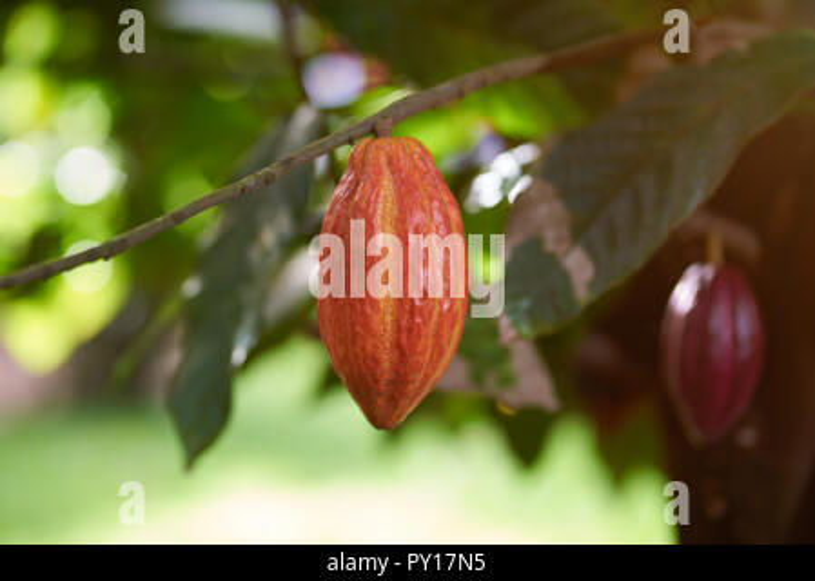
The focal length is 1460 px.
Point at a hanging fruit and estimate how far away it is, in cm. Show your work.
Pixel: (394, 276)
Endpoints: (387, 429), (398, 138)
Size in the image = √((398 − 387)² + (429 − 138)²) = 291 px
Real size ≈ 16.0 cm
Depth = focal length × real size ÷ size in the image = 1460 × 16.0 ÷ 291 = 80.3 cm
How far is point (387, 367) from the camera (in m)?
0.805
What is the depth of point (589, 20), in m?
1.295
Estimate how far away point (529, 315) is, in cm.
98.9
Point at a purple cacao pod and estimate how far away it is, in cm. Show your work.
Pixel: (712, 349)
Endpoints: (708, 442), (714, 265)
Size in the image = √((714 − 708)² + (442 − 265)²) = 177 px
Real size ≈ 13.6 cm
Depth = focal length × real size ÷ size in the image = 1460 × 13.6 ÷ 177 = 112.2 cm
